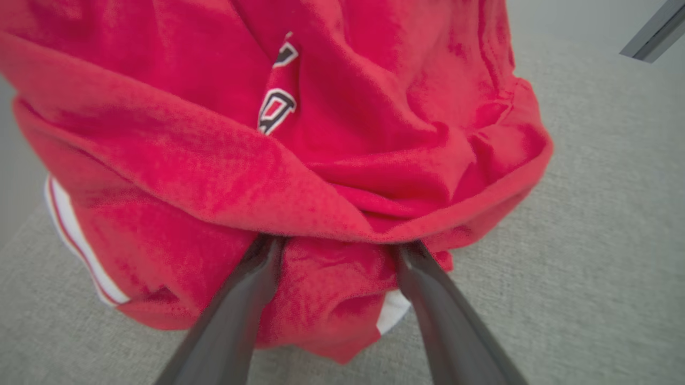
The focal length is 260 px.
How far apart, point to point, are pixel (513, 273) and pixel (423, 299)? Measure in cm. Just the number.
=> 6.8
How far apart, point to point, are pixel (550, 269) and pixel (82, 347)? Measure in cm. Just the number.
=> 20.3
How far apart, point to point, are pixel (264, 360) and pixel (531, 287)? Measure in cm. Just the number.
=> 11.5
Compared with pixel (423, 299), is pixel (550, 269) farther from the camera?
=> Yes
